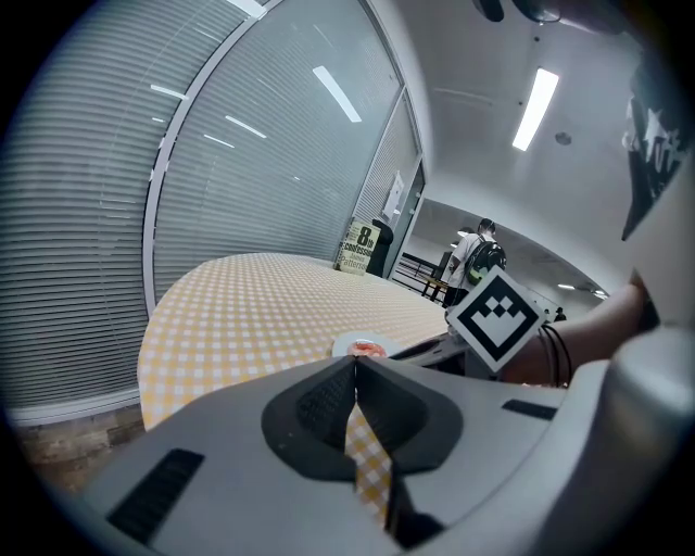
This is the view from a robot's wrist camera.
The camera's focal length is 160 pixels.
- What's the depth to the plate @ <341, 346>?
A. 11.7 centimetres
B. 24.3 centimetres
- B.
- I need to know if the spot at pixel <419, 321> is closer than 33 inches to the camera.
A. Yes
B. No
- A.
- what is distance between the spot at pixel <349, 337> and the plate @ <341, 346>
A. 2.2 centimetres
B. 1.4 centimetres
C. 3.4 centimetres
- C.
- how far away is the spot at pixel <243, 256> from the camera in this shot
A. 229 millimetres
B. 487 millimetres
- B.
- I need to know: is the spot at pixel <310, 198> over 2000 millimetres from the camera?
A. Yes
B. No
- B.
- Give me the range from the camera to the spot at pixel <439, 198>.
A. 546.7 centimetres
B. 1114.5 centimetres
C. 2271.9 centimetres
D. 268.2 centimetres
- D.
